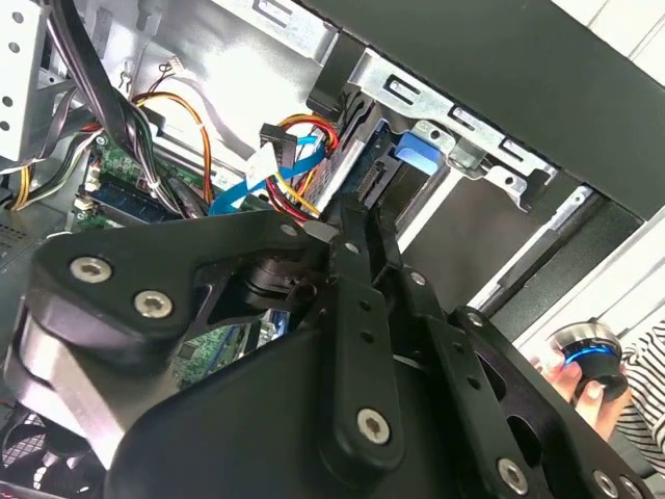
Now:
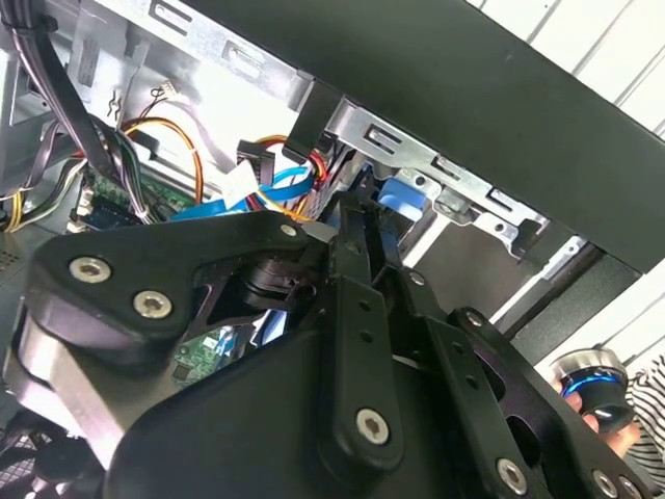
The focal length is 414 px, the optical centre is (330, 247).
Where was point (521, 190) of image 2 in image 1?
[534, 139]
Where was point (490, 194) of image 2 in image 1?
[503, 145]
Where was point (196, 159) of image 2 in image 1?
[204, 135]
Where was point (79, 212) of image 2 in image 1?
[87, 188]
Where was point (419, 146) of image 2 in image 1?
[436, 96]
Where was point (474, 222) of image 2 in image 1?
[485, 176]
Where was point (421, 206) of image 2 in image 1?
[435, 160]
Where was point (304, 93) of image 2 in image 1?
[329, 44]
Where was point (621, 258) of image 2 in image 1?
[625, 205]
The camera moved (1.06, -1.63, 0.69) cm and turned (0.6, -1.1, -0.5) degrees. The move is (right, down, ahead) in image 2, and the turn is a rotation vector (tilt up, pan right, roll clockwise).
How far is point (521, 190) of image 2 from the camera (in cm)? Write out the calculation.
Same point in image 1: (534, 139)
Lens distortion: small
With the camera's turn undone = (534, 139) rotated by (-0.6, 1.1, 0.5) degrees = (544, 144)
Shift in y = 144 - 190 = -46 px
Pixels from centre = 144 - 247 = -103 px
Depth = (focal length · move down - pixels from centre · move ahead) / shift = (414 · (-1.63) - (-103) · 0.69) / (-46) = (-674.82 - (-71.07)) / (-46) = -603.75 / (-46) = 13.1 cm
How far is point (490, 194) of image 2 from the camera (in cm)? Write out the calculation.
Same point in image 1: (503, 145)
Lens distortion: small
With the camera's turn undone = (503, 145) rotated by (-0.6, 1.1, 0.5) degrees = (513, 150)
Shift in y = 150 - 194 = -44 px
Pixels from centre = 150 - 247 = -97 px
Depth = (focal length · move down - pixels from centre · move ahead) / shift = (414 · (-1.63) - (-97) · 0.69) / (-44) = (-674.82 - (-66.93)) / (-44) = -607.89 / (-44) = 13.8 cm
